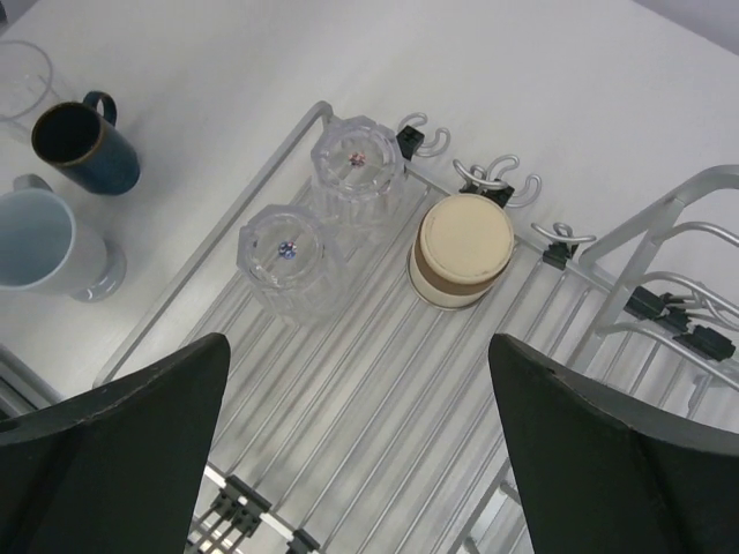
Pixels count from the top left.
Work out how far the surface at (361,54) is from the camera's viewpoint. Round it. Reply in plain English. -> The distance between the camera and the surface at (361,54) comes out to 0.50m.
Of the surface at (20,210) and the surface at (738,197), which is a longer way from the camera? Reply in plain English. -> Given the surface at (20,210) and the surface at (738,197), the farther one from the lens is the surface at (738,197).
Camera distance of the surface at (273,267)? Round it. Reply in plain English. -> The estimated depth of the surface at (273,267) from the camera is 0.31m.
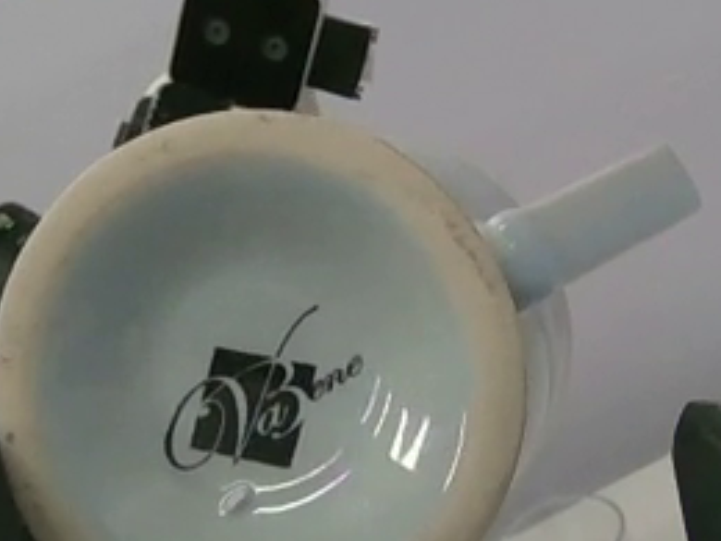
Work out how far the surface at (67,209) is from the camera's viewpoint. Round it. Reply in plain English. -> The distance between the camera and the surface at (67,209) comes out to 0.13m.
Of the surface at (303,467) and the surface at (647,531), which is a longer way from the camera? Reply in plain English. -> Given the surface at (303,467) and the surface at (647,531), the farther one from the lens is the surface at (647,531).
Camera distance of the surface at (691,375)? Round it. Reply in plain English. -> The estimated depth of the surface at (691,375) from the camera is 0.89m.
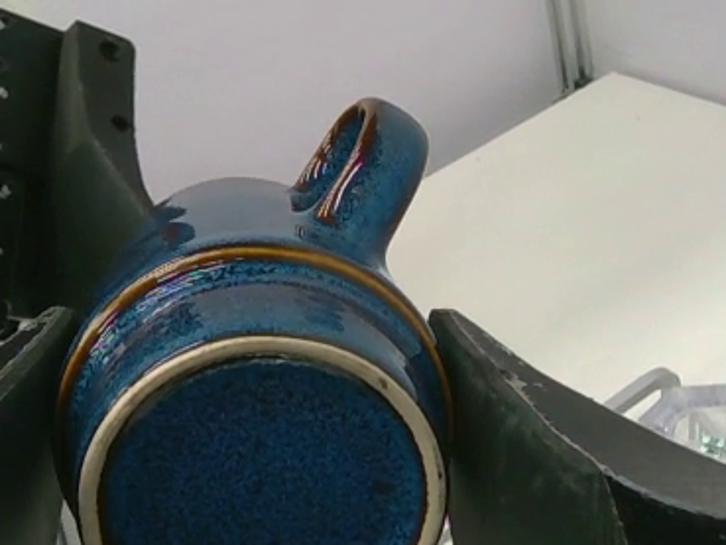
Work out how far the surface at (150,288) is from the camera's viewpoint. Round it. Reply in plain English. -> The distance between the camera and the surface at (150,288) comes out to 0.11m.
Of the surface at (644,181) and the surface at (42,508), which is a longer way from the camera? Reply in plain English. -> Given the surface at (644,181) and the surface at (42,508), the farther one from the lens is the surface at (644,181).
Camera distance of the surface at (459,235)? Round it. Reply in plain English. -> The estimated depth of the surface at (459,235) from the camera is 0.75m.
